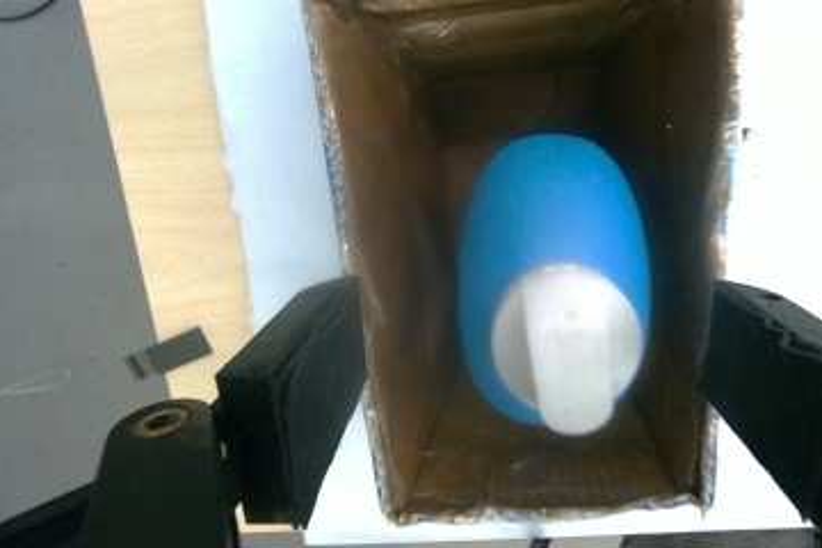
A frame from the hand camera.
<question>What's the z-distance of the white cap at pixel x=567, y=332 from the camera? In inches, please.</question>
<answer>4.4 in</answer>
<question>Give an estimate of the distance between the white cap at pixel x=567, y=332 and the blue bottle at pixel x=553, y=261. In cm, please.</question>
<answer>1.8 cm</answer>
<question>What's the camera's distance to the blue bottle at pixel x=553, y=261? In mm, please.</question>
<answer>119 mm</answer>
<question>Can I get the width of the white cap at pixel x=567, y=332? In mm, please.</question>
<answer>35 mm</answer>
